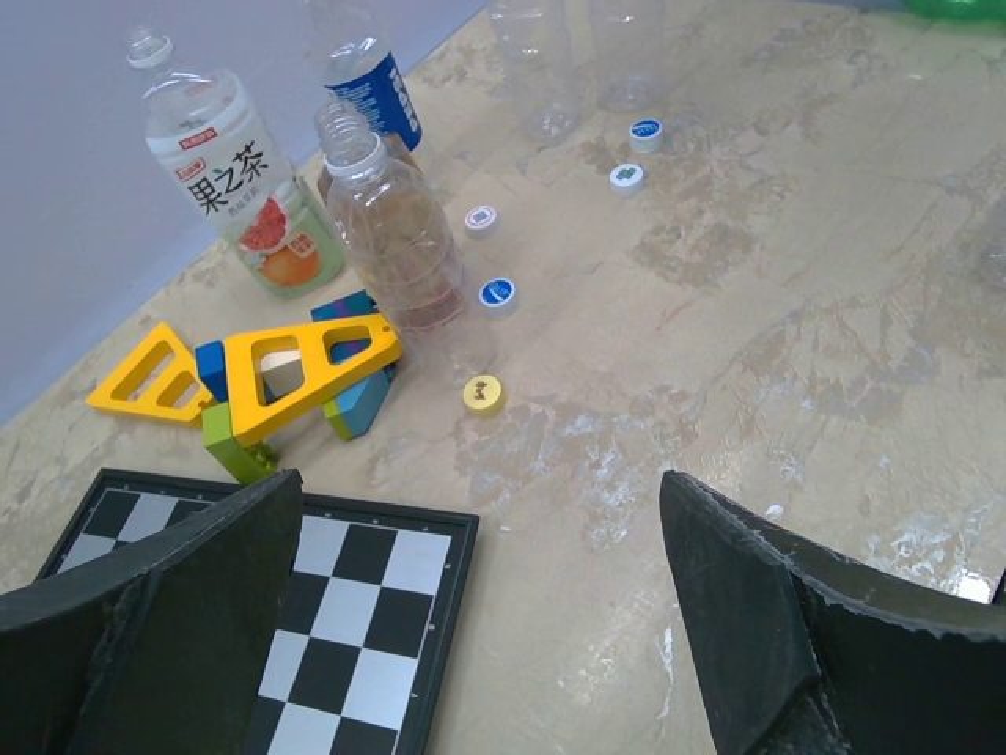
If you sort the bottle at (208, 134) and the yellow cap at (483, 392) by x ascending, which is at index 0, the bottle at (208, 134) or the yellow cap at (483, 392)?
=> the bottle
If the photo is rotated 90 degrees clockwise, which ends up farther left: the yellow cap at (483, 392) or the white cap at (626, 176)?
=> the yellow cap
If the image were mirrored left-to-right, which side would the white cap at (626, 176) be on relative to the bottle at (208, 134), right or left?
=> left
